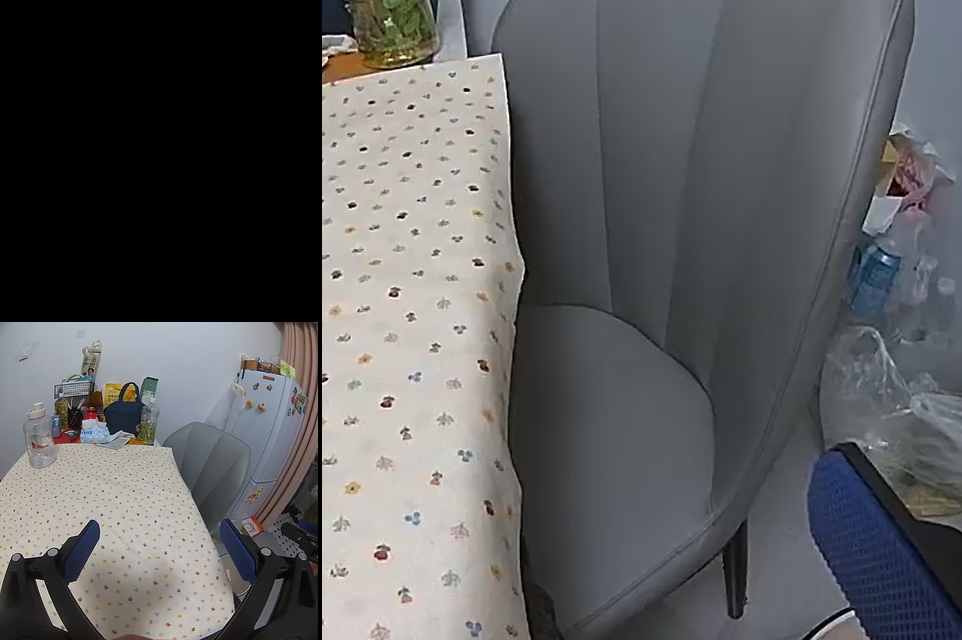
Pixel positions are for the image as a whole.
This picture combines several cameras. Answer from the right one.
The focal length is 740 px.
Q1. Distance, the surface at (589,580) to the grey chair at (708,189)?
Options: 35.8 centimetres | 52.2 centimetres | 76.3 centimetres | 24.5 centimetres
A1. 35.8 centimetres

Q2. From the camera, how far is the grey chair at (708,189)?
Options: 135.3 centimetres | 278.3 centimetres | 65.8 centimetres
A2. 65.8 centimetres

Q3. How far from the camera would you say the surface at (452,423) is?
Options: 7.4 centimetres | 34.1 centimetres | 15.8 centimetres
A3. 34.1 centimetres

Q4. Depth to the surface at (589,580), please.
Options: 19.7 centimetres | 102.2 centimetres | 59.0 centimetres | 34.1 centimetres
A4. 59.0 centimetres

Q5. depth of the surface at (466,370)
Options: 37.1 centimetres | 3.5 centimetres | 16.9 centimetres | 7.7 centimetres
A5. 37.1 centimetres

Q6. What's the length of the vector from the surface at (466,370) to the surface at (395,179)?
Options: 44.7 centimetres | 199.2 centimetres | 94.4 centimetres | 21.2 centimetres
A6. 21.2 centimetres

